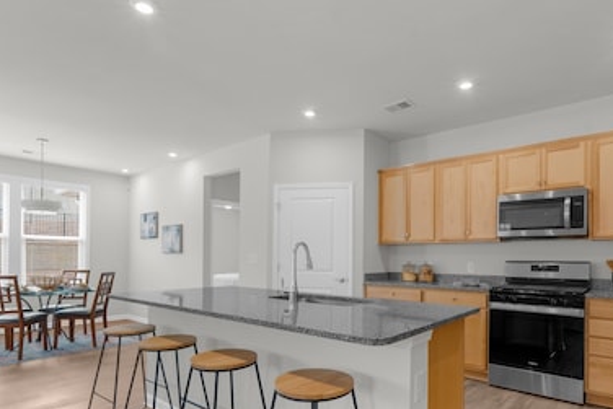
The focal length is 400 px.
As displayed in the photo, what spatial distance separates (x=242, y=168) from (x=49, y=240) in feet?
13.0

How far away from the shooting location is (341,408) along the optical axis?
185 centimetres

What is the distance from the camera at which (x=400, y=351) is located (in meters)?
1.63

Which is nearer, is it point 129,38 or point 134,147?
point 129,38

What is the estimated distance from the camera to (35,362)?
470 centimetres

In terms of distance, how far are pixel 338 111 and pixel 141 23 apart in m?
1.99

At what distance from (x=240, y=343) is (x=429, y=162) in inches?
122

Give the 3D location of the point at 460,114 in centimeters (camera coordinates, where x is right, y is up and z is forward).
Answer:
(167, 92, 422)

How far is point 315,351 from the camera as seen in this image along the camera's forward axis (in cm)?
202

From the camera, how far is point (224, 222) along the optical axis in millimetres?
8837

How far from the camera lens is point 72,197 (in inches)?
300

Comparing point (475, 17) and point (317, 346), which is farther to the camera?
point (475, 17)

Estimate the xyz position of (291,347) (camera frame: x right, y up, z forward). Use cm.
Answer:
(-7, -81, 215)

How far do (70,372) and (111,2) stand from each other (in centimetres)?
361

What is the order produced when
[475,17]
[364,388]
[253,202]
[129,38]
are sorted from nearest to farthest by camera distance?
[364,388], [475,17], [129,38], [253,202]

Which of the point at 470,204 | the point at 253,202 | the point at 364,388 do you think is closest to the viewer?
the point at 364,388

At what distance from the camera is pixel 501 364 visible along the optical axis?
3315 mm

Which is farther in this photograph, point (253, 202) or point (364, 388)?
point (253, 202)

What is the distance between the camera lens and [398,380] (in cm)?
164

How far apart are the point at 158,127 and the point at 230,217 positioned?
13.3 ft

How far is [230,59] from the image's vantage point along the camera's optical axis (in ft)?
11.0

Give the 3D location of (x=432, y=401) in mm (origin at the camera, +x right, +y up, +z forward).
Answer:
(623, -968, 1775)

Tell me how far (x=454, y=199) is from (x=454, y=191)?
3.5 inches
